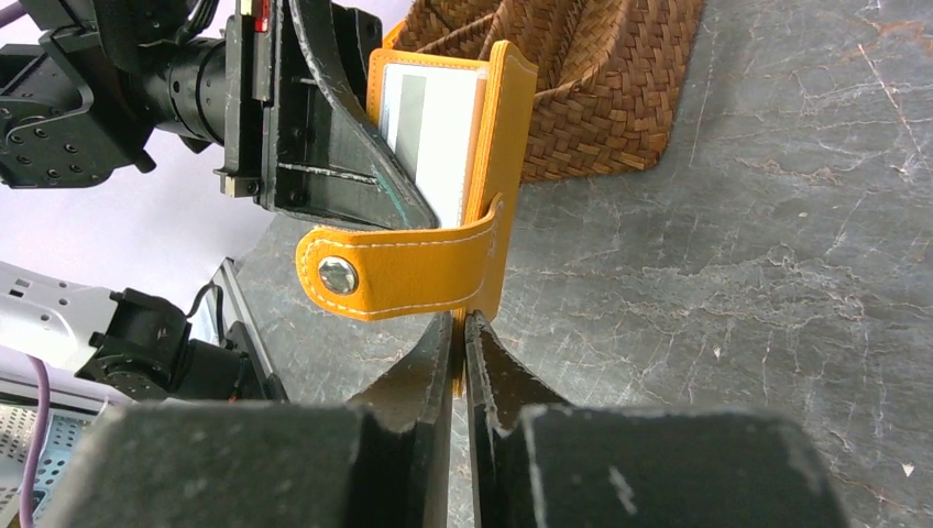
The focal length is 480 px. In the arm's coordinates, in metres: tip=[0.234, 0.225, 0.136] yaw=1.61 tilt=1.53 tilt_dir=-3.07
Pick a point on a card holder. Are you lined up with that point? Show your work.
Card holder: pixel (377, 275)
Spot straight below the gripper: (629, 419)
Error right in the image ≈ 0.013 m (measured parallel to the ground, though from here the point appears left of the landing spot)
Error up in the image ≈ -0.014 m (measured parallel to the ground, though from here the point appears above the landing spot)
Image right, in the arm's axes = (cos(yaw), sin(yaw)) = (cos(1.61), sin(1.61)) = (-0.039, 0.999)
Image up, in the arm's axes = (-sin(yaw), cos(yaw)) = (-0.999, -0.039)
Move = error right · image right + error up · image up = 0.013 · (-0.039, 0.999) + (-0.014) · (-0.999, -0.039) = (0.013, 0.014) m
New position = tip + move = (0.234, 0.225) + (0.013, 0.014) = (0.247, 0.239) m
Distance to move = √(0.013² + 0.014²) = 0.019 m
Lined up (within 0.02 m)? 0.019 < 0.02, so yes
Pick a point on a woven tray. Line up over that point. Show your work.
Woven tray: pixel (623, 68)
Spot straight below the gripper: (629, 419)
Error right in the image ≈ 0.060 m
Error up in the image ≈ 0.155 m
Image right, in the arm's axes = (cos(yaw), sin(yaw)) = (cos(1.61), sin(1.61)) = (-0.039, 0.999)
Image up, in the arm's axes = (-sin(yaw), cos(yaw)) = (-0.999, -0.039)
Move = error right · image right + error up · image up = 0.060 · (-0.039, 0.999) + 0.155 · (-0.999, -0.039) = (-0.157, 0.054) m
New position = tip + move = (0.234, 0.225) + (-0.157, 0.054) = (0.077, 0.279) m
Distance to move = √((-0.157)² + 0.054²) = 0.166 m
Lined up before the move (within 0.02 m)? 0.166 ≥ 0.02, so no
